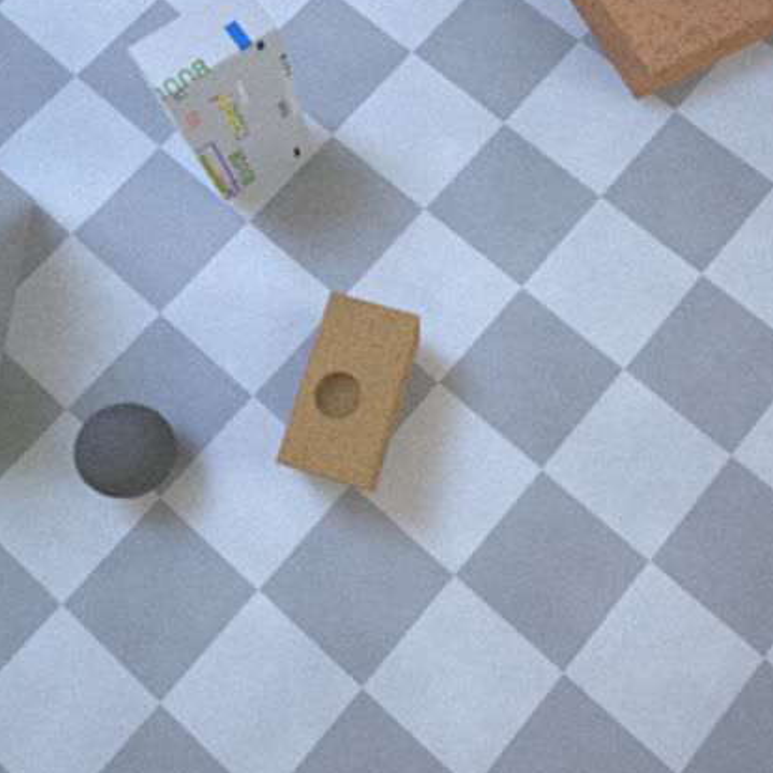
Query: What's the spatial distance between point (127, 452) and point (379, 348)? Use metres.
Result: 0.106
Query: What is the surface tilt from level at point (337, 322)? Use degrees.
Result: 0
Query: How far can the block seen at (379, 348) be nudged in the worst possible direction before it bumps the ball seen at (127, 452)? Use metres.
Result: 0.047
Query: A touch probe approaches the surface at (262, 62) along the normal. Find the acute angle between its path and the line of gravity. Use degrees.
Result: 90
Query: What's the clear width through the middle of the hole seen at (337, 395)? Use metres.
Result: 0.019
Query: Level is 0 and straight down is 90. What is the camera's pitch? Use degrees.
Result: 80
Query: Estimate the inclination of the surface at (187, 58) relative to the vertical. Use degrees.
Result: 90
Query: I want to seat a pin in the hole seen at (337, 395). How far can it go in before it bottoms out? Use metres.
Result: 0.006
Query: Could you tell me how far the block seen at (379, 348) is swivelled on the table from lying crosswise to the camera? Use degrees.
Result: 74
